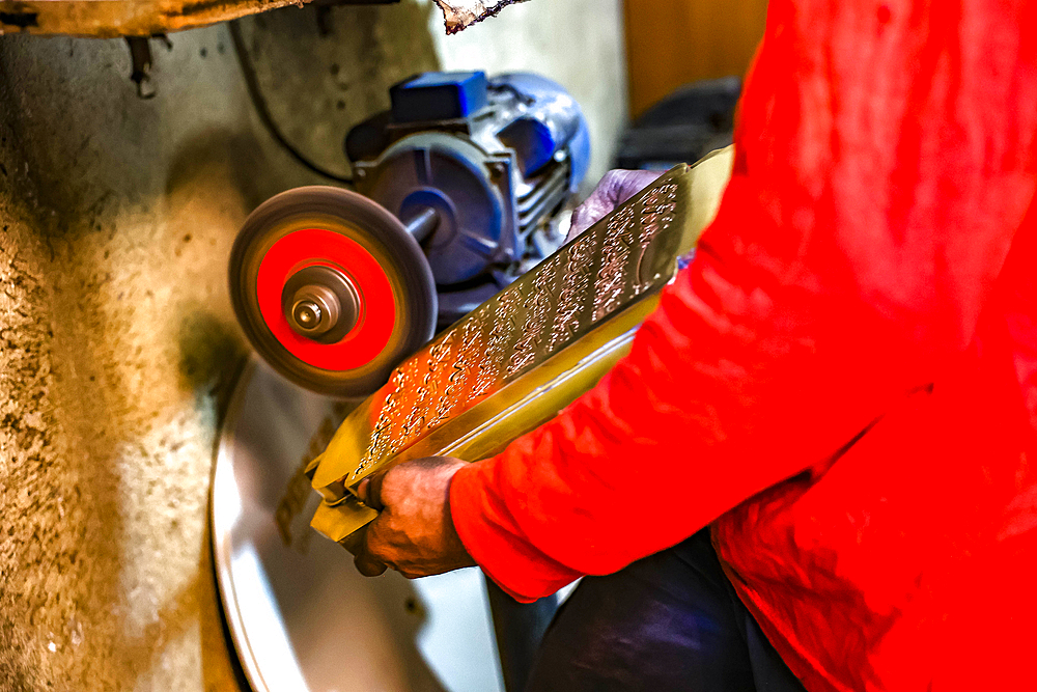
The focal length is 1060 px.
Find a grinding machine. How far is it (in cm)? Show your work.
Location: (408, 227)
Endpoints: (258, 352), (569, 97)
Size in the image = sqrt((569 - 258)**2 + (352 - 97)**2) = 402 px
Real size ~ 33.6 cm
Depth = focal length * real size / size in the image = 1060 * 33.6 / 402 = 88.6 cm
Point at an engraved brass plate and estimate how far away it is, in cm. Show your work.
Location: (522, 344)
Endpoints: (313, 519), (730, 167)
Size in the image = sqrt((730 - 313)**2 + (519 - 167)**2) = 546 px
Real size ~ 37.5 cm
Depth = focal length * real size / size in the image = 1060 * 37.5 / 546 = 72.8 cm
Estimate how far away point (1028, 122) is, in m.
0.496
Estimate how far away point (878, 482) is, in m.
0.569
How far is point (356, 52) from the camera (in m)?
1.134
